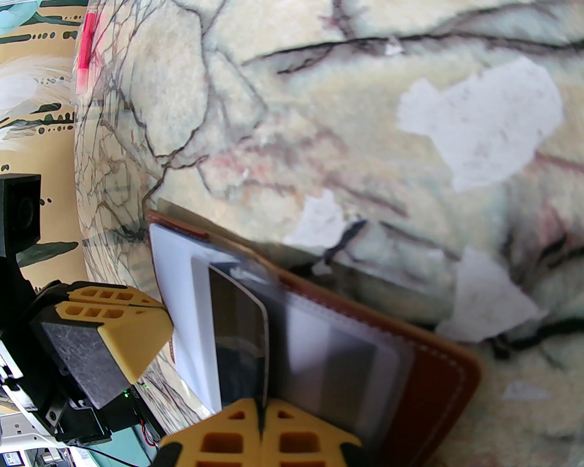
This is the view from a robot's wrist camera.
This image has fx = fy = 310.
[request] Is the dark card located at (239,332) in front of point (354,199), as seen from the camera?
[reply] Nope.
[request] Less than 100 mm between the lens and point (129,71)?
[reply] Nope.
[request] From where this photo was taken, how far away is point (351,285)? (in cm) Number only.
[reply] 7.3
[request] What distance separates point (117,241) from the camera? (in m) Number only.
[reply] 0.254
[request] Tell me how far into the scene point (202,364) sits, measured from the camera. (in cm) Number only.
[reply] 13.2
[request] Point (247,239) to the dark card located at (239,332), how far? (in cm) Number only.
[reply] 3.2
